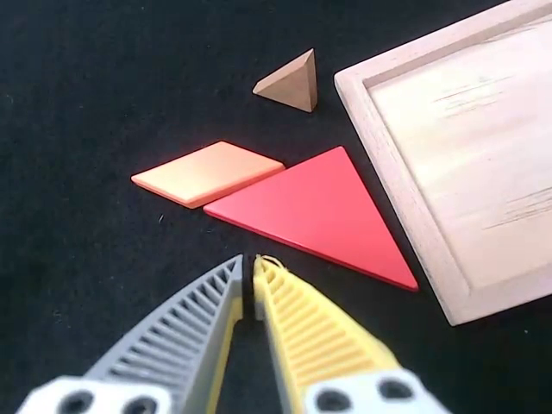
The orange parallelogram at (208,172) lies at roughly 18 centimetres from the camera.
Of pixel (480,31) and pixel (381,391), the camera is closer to pixel (381,391).
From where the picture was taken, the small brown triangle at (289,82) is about 18 centimetres away.
